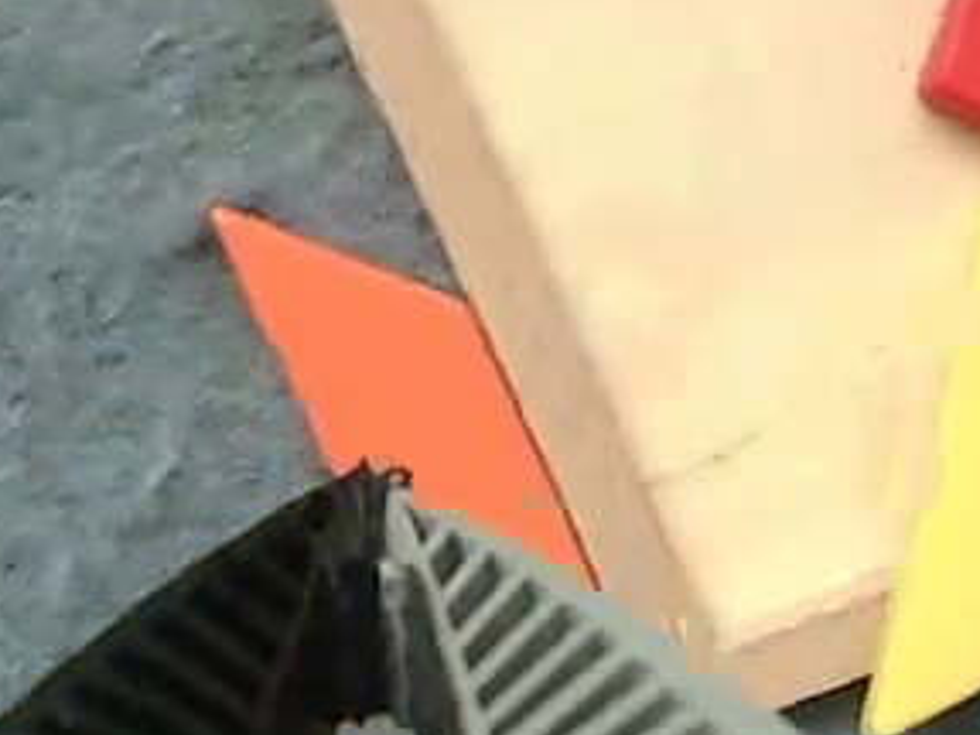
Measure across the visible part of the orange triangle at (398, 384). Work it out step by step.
Actual span ~ 2.5 cm
Edges: (307, 429), (485, 342)
Apparent span = sqrt((485 - 307)**2 + (429 - 342)**2) = 198 px
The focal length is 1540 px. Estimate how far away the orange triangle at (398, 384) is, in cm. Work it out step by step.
Distance from the camera = focal length * actual span / apparent span = 1540 * 2.5 / 198 = 19.4 cm
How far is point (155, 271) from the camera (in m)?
0.201
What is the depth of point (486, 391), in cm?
18.9
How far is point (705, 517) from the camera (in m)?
0.195
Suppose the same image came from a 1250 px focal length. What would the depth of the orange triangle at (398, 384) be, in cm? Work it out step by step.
Distance from the camera = focal length * actual span / apparent span = 1250 * 2.5 / 198 = 15.8 cm
